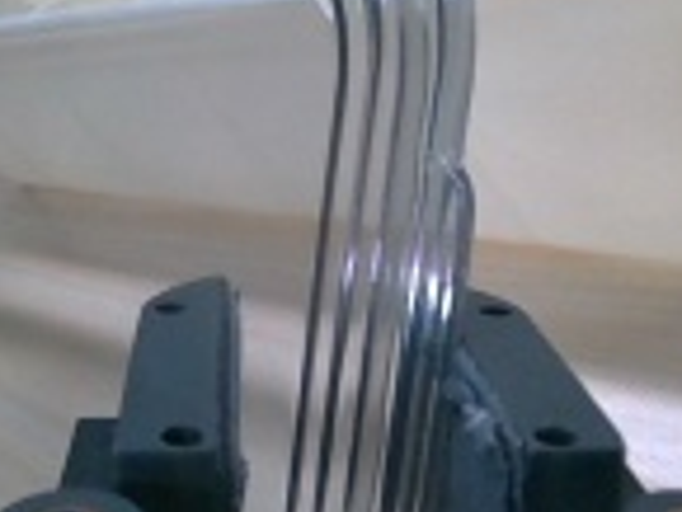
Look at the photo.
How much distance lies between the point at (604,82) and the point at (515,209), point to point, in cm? Approx. 4.9 centimeters.
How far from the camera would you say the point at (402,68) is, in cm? Approx. 10.6 centimeters.
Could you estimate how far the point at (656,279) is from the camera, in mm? Approx. 190 millimeters.
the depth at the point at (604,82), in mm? Approx. 151 millimeters.
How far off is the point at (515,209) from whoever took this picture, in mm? Approx. 197 millimeters.
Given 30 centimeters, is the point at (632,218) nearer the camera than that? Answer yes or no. Yes.
